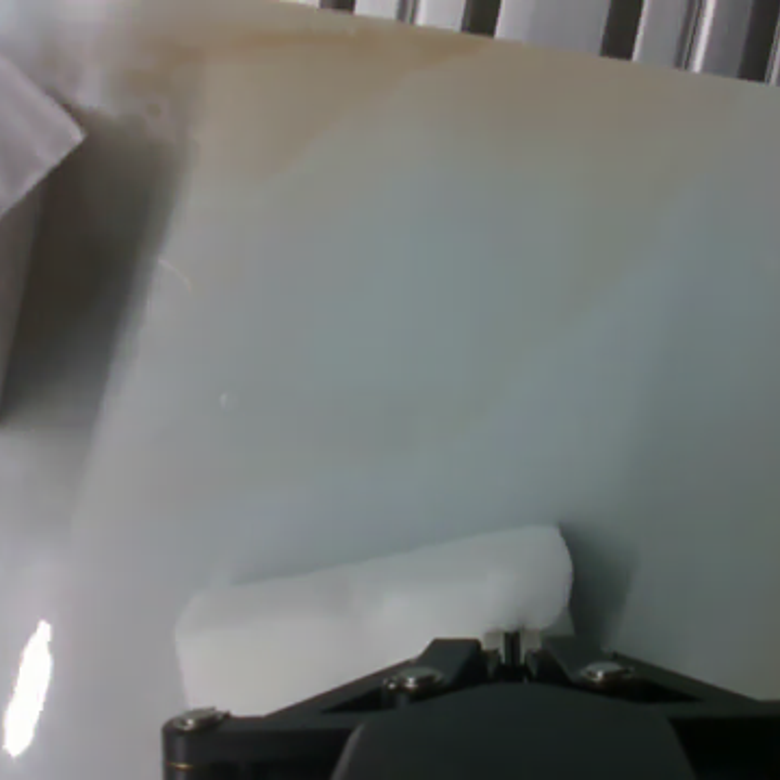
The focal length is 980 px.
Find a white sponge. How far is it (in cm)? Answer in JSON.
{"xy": [284, 638], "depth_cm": 26.2}
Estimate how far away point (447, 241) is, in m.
0.28
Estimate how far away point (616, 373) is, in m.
0.28
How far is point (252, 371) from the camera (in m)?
0.28
